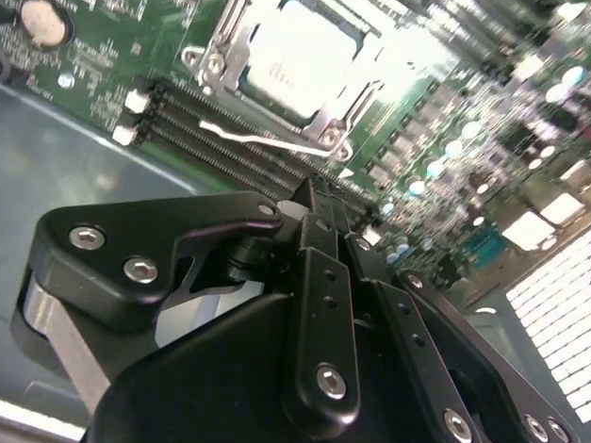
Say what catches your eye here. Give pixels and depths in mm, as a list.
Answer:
- green board [469, 136]: 197 mm
- cpu [300, 62]: 178 mm

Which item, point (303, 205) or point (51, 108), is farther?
point (51, 108)

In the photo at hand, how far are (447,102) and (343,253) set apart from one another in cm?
11.4

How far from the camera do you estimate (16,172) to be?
0.516 ft

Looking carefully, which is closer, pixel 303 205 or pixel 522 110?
pixel 303 205

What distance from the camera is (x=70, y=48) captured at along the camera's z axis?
0.186 metres

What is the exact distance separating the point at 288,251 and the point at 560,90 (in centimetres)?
16.2

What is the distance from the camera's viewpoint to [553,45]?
158 mm

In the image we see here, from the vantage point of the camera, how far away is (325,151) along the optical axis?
20.8 cm

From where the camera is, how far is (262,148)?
210mm

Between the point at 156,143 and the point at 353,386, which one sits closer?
the point at 353,386

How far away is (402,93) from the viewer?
0.190m

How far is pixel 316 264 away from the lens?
3.66 inches

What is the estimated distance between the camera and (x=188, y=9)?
0.571 feet

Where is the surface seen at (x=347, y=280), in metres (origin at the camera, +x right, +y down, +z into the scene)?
(0.013, 0.015, 0.094)

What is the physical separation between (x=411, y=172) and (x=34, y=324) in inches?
7.51

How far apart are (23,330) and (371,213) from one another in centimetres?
17.7

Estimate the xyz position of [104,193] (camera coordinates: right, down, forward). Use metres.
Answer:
(-0.093, -0.014, 0.180)
